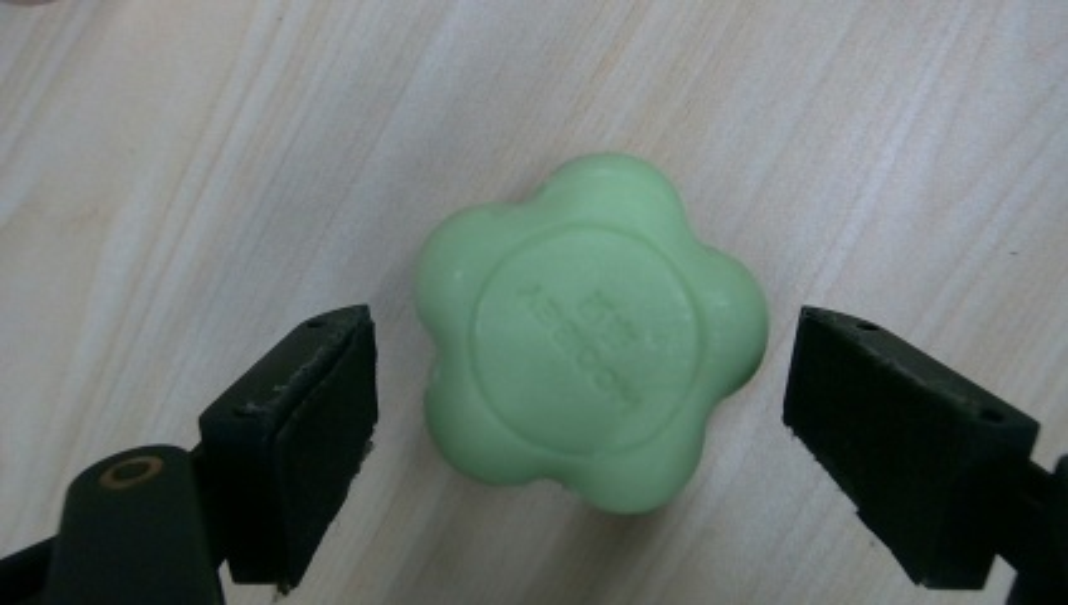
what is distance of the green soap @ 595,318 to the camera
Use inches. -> Looks like 3.6 inches.
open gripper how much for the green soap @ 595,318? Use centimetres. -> 6.1 centimetres wide.
